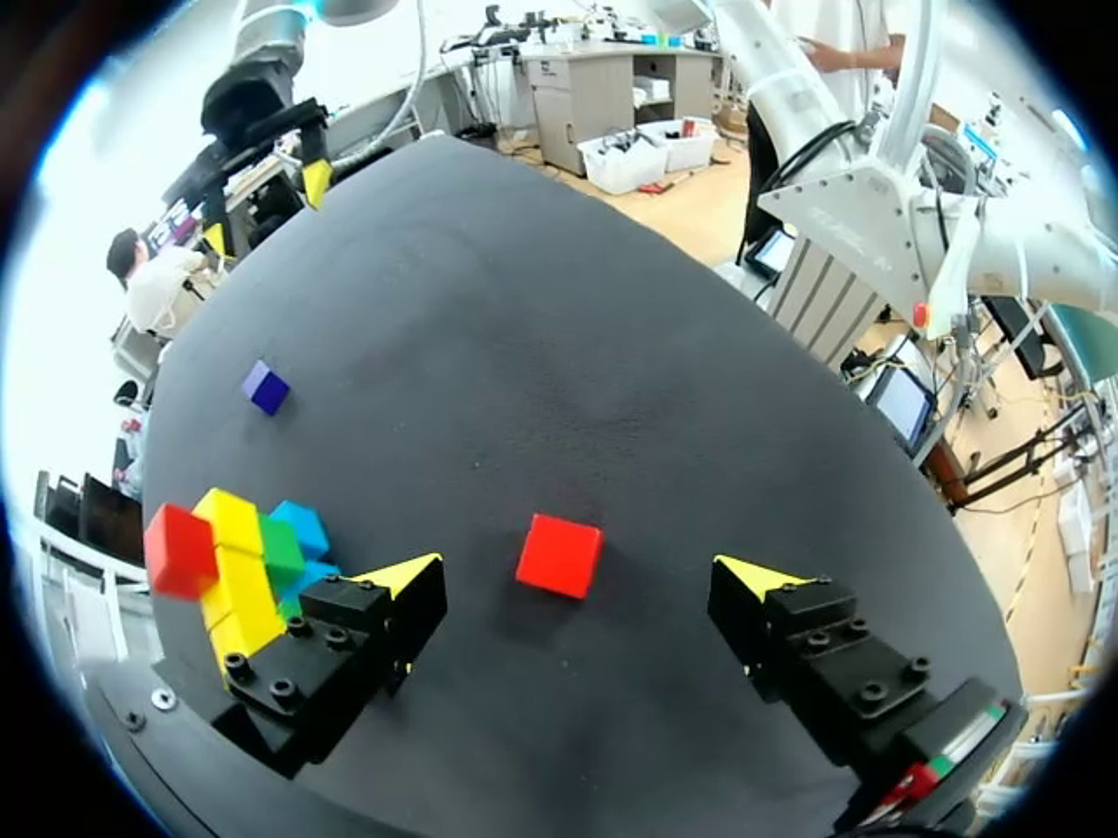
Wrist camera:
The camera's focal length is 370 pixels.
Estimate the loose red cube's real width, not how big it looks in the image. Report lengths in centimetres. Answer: The loose red cube: about 3.2 cm.
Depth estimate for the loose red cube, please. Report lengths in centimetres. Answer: Its depth is about 15.1 cm.
